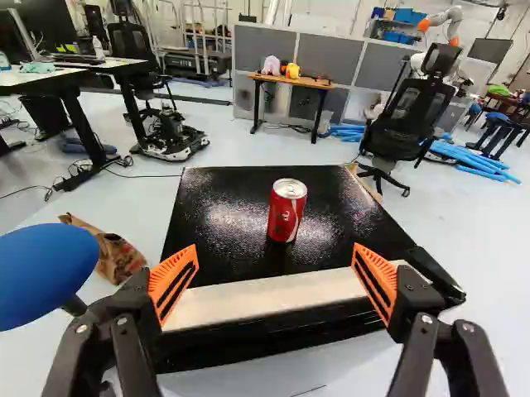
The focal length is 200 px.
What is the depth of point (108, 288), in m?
1.002
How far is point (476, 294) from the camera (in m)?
1.219
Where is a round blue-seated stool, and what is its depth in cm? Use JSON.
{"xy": [48, 258], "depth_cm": 48.9}
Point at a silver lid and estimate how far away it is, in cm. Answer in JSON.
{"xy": [287, 188], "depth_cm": 31.1}
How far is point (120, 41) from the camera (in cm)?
184.6
